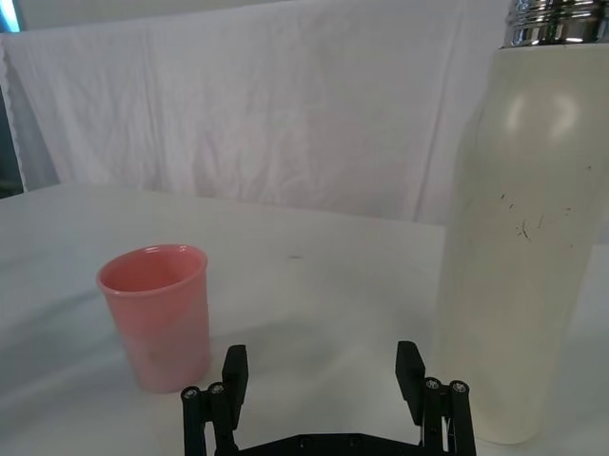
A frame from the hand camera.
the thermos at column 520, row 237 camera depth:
163 mm
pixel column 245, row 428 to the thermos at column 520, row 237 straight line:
187 mm
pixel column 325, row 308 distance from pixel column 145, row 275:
157 mm
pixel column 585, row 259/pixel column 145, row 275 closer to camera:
pixel column 585, row 259
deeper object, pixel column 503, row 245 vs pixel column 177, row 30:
pixel column 177, row 30
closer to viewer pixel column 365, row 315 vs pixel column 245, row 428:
pixel column 245, row 428
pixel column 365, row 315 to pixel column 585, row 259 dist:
191 mm
